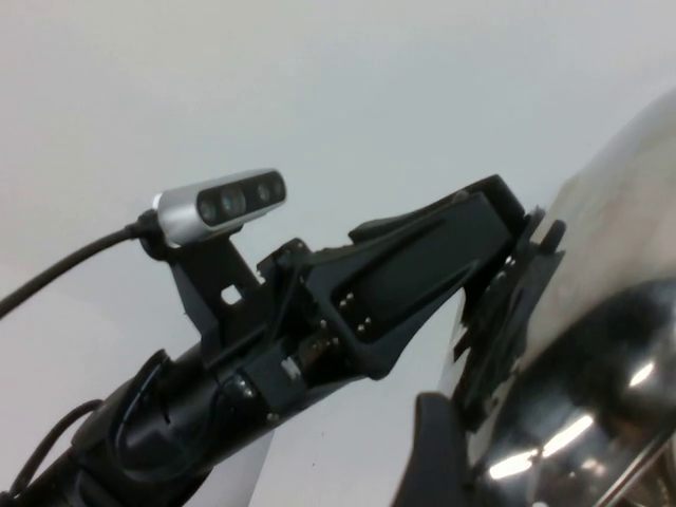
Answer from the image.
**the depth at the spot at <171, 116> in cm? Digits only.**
62.2

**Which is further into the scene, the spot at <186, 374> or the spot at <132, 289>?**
spot at <132, 289>

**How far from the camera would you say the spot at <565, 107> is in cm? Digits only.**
53.4

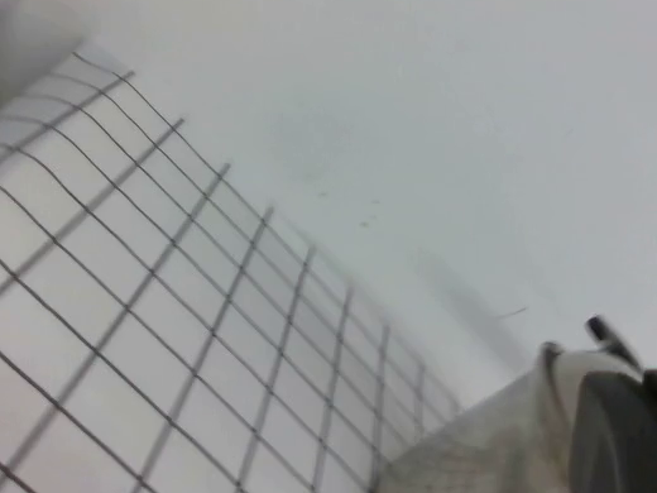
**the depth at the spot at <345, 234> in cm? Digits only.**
62.8

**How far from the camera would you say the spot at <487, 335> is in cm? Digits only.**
66.9

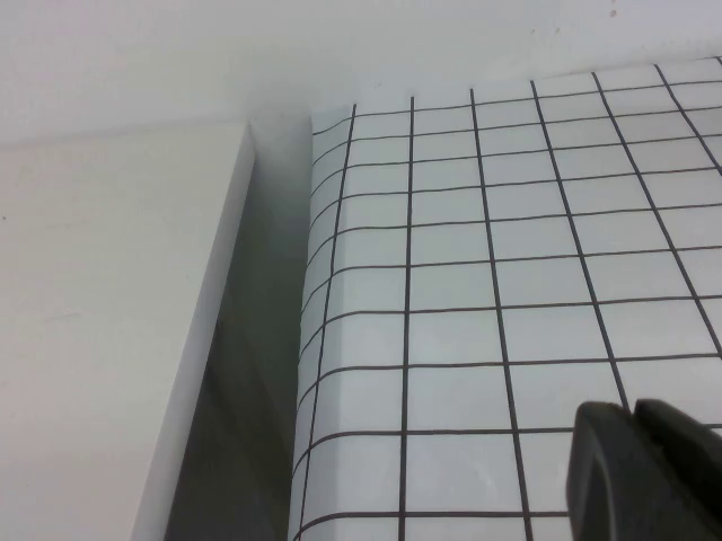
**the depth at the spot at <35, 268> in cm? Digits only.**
47.9

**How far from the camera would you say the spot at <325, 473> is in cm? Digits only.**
31.1

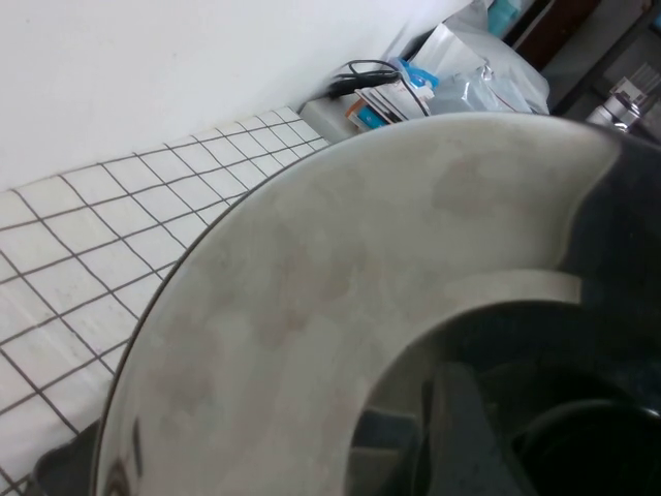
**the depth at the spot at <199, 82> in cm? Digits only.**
61.6

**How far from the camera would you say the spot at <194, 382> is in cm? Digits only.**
16.2

